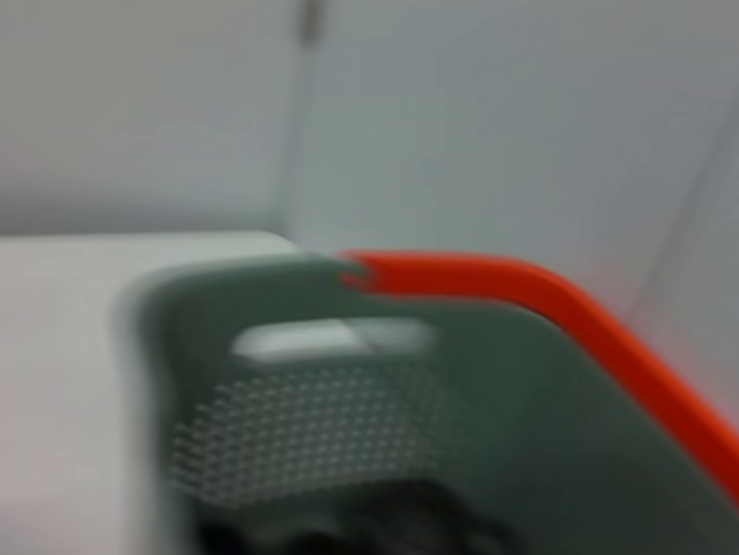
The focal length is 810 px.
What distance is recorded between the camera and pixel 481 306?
1.504 feet

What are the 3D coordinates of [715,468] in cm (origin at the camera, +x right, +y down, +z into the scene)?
(16.3, 9.0, 38.2)

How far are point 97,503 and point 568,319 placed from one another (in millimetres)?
297

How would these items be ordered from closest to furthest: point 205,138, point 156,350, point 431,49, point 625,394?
point 156,350, point 625,394, point 431,49, point 205,138

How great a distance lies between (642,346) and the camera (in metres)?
0.413

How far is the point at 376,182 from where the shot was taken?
653 mm

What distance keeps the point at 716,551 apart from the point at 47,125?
58.2cm

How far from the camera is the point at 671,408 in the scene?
0.400m

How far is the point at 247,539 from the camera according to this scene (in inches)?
18.79

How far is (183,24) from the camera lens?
2.173 feet

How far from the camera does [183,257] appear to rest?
0.714 m

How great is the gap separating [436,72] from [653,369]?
264 millimetres

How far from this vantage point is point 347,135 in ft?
2.242

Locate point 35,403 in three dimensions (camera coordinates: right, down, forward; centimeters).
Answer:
(-21.8, 8.2, 54.6)

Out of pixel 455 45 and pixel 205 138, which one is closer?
pixel 455 45

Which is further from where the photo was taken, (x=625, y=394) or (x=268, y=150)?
(x=268, y=150)

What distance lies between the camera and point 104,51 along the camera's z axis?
66.0 cm

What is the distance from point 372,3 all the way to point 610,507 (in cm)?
40.2

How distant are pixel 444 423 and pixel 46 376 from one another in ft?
0.898

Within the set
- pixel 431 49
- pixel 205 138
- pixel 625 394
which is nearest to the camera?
pixel 625 394

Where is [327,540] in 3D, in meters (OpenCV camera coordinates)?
(-0.024, 0.153, 0.477)

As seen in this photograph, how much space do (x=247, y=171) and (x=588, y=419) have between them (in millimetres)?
431

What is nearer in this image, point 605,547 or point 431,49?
point 605,547
